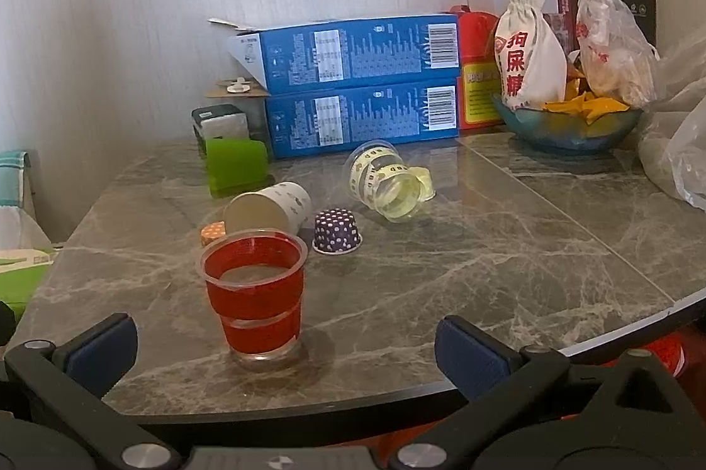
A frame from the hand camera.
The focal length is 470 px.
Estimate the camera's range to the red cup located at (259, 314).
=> About 301 mm
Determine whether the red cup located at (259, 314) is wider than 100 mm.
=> No
